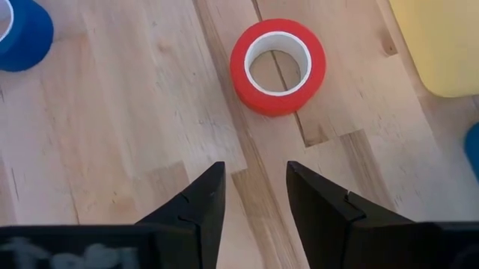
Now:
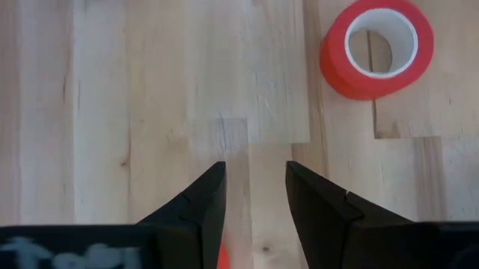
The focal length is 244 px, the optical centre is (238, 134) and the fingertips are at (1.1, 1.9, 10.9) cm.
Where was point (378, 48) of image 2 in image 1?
[285, 63]
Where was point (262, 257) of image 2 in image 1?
out of view
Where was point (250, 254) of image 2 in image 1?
out of view
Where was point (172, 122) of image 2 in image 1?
[114, 185]
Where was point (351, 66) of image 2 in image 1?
[258, 91]
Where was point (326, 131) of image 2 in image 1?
[260, 153]
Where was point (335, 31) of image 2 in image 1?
[234, 63]
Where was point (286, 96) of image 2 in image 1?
[213, 129]
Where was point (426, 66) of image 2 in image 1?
[323, 72]
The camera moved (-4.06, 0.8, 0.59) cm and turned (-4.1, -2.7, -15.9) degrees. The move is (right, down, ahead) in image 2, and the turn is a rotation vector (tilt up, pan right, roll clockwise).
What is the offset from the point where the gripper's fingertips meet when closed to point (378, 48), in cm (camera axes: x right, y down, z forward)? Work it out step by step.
Match in image 1: (285, 63)
Lens distortion: small
With the camera's turn undone = (285, 63) rotated by (4.1, 2.7, 15.9) degrees = (319, 61)
Disparity in x = 319 - 378 = -59 px
Pixels from centre = 319 - 238 = 81 px
Depth = (focal length · move right - pixels from centre · move ahead) / disparity = (244 · (-4.06) - 81 · 0.59) / (-59) = (-990.64 - 47.79) / (-59) = -1038.43 / (-59) = 17.6 cm
Right of the camera = (x - centre x) · depth / focal length = (378 - 238) · 17.6 / 244 = 10.1 cm
Down from the camera = (y - centre y) · depth / focal length = (48 - 134) · 17.6 / 244 = -6.2 cm
From the fingertips = (right, down, depth) - fingertips = (10.1, -6.2, 17.6) - (1.1, 1.9, 10.9) = (9.0, -8.1, 6.7) cm
Would the fingertips close on that exact spot? no
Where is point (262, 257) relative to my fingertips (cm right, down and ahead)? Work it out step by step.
Match in image 1: out of view, so can't triangulate
Depth ≈ 17.1 cm
Right of the camera = (x - centre x) · depth / focal length = (262 - 238) · 17.1 / 244 = 1.7 cm
Down from the camera = (y - centre y) · depth / focal length = (257 - 134) · 17.1 / 244 = 8.6 cm
From the fingertips = (right, down, depth) - fingertips = (1.7, 8.6, 17.1) - (1.1, 1.9, 10.9) = (0.6, 6.7, 6.2) cm
Would the fingertips close on that exact spot? no
